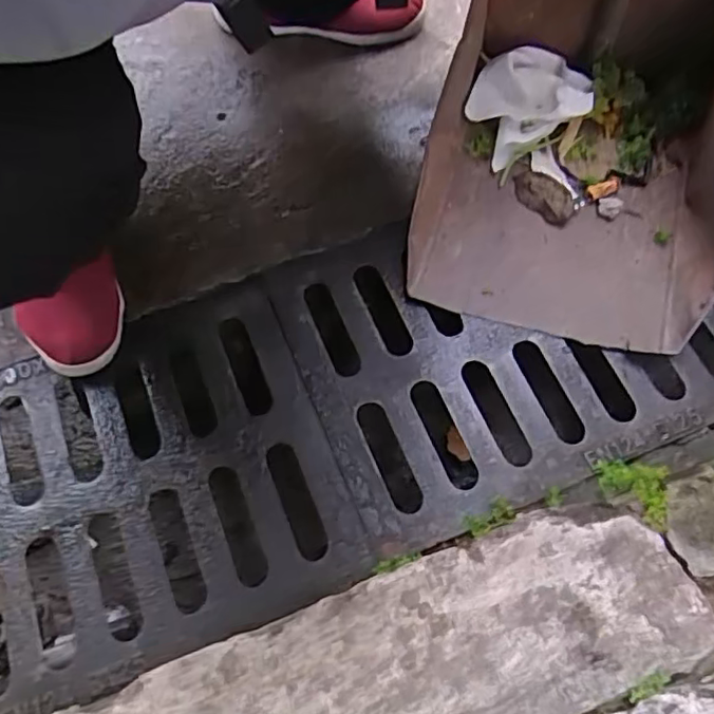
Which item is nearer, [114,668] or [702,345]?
[114,668]

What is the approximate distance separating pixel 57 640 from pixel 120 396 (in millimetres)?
200

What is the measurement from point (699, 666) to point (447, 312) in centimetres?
33.5

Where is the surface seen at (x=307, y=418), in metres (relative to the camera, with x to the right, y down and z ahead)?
(-0.043, 0.054, 0.553)

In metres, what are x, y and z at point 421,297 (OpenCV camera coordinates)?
(0.060, -0.056, 0.589)

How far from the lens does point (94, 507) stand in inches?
20.68

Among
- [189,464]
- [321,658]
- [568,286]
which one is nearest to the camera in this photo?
[321,658]

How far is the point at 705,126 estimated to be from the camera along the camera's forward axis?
592 mm

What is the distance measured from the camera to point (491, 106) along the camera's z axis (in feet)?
2.129

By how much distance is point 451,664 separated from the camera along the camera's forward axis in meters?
0.349

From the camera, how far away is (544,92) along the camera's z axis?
63.8cm

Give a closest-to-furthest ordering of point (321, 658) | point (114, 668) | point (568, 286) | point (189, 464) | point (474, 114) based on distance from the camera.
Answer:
point (321, 658), point (114, 668), point (189, 464), point (568, 286), point (474, 114)

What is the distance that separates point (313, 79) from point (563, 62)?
0.264 meters

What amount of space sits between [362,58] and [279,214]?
0.710ft

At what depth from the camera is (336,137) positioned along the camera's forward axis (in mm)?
674

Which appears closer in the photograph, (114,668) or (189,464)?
(114,668)

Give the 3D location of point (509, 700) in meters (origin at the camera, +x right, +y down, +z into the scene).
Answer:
(0.082, 0.184, 0.339)

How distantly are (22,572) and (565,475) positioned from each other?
0.443 meters

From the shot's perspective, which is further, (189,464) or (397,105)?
(397,105)

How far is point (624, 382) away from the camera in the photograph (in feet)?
1.833

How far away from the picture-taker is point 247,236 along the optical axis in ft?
2.060

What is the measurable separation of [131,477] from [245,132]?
1.223ft

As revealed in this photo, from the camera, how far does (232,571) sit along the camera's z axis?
1.654 feet
